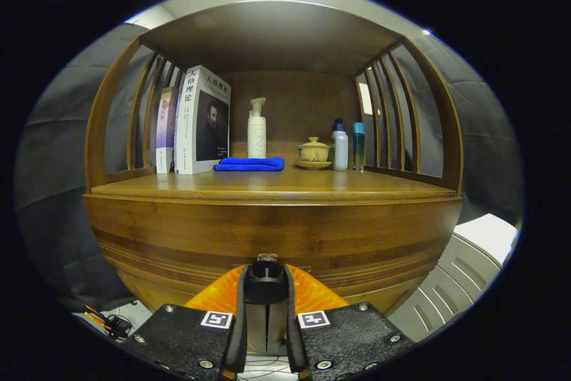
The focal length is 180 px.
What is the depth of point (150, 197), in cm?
15.7
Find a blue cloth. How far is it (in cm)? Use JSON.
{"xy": [231, 163], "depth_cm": 35.3}
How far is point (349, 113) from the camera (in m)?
0.444
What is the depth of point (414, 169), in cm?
23.6
